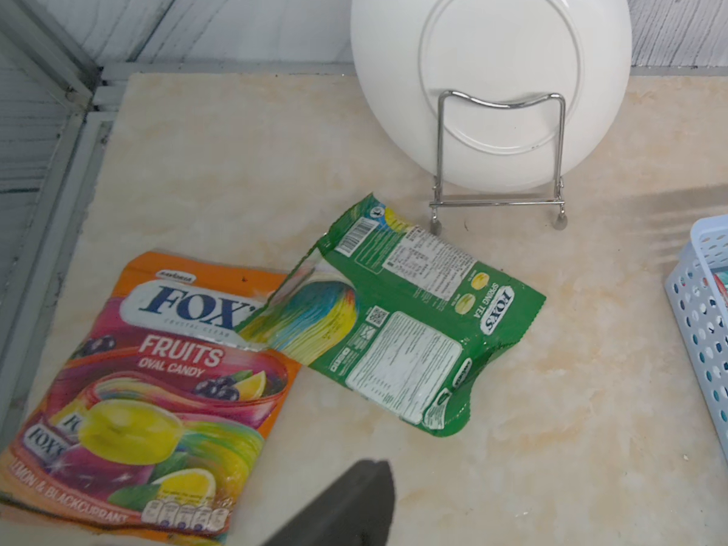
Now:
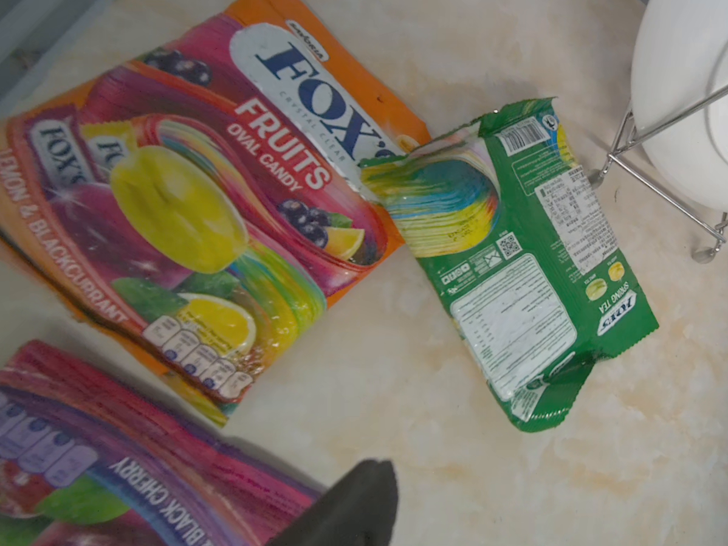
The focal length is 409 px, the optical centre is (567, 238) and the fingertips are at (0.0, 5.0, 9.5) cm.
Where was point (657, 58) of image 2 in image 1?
[397, 126]
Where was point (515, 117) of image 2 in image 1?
[347, 226]
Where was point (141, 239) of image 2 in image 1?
[113, 463]
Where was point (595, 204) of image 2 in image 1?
[439, 245]
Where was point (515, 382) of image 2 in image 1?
[418, 406]
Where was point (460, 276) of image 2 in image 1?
[344, 359]
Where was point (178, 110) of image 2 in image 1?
[104, 373]
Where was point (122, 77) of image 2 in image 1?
[64, 375]
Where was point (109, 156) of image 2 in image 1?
[72, 426]
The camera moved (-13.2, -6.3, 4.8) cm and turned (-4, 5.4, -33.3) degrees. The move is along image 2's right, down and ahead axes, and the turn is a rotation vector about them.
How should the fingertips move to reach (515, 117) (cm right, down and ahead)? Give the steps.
Same point in image 1: (347, 226)
Lens distortion: small
Corrected for the turn = (347, 226) rotated by (4, -5.4, 33.3) degrees = (348, 59)
Disparity in x = 348 − 515 = -167 px
Pixels from centre = 348 − 567 = -219 px
Depth = (focal length × move right − pixels from centre × move ahead) ÷ disparity = (409 × (-13.2) − (-219) × 4.8) ÷ (-167) = (-5398.8 − (-1051.2)) ÷ (-167) = -4347.6 ÷ (-167) = 26.0 cm
Right of the camera ≈ -3.4 cm
Down from the camera ≈ -7.2 cm
Offset = (right, down, depth) − fingertips = (-3.4, -7.2, 26.0) − (0.0, 5.0, 9.5) = (-3.4, -12.2, 16.5) cm
Between the fingers? no
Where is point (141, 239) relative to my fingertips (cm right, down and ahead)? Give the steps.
Same point in image 1: (113, 463)
Lens distortion: small
Corrected for the turn = (113, 463) rotated by (4, -5.4, 33.3) degrees = (-25, 129)
Disparity in x = -25 − 141 = -166 px
Pixels from centre = -25 − 567 = -592 px
Depth = (focal length × move right − pixels from centre × move ahead) ÷ disparity = (409 × (-13.2) − (-592) × 4.8) ÷ (-166) = (-5398.8 − (-2841.6)) ÷ (-166) = -2557.2 ÷ (-166) = 15.4 cm
Right of the camera = (x − centre x) × depth ÷ focal length = (141 − 567) × 15.4 ÷ 409 = -16.0 cm
Down from the camera = (y − centre y) × depth ÷ focal length = (239 − 238) × 15.4 ÷ 409 = 0.0 cm
Offset = (right, down, depth) − fingertips = (-16.0, 0.0, 15.4) − (0.0, 5.0, 9.5) = (-16.0, -5.0, 5.9) cm
Between the fingers? no
